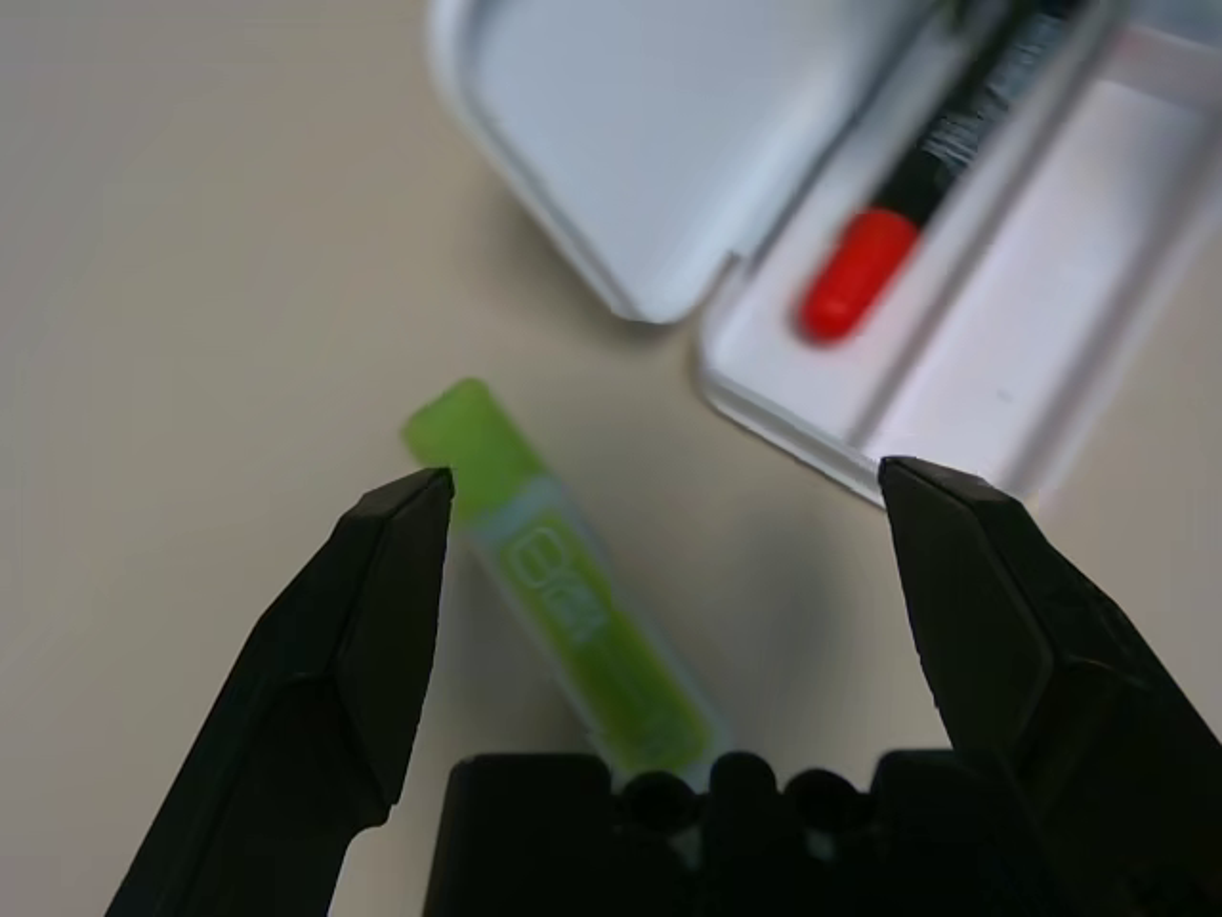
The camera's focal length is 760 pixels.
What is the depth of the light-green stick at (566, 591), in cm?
17.1
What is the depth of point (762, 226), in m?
0.186
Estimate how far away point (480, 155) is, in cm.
21.5
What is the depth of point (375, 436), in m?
0.195
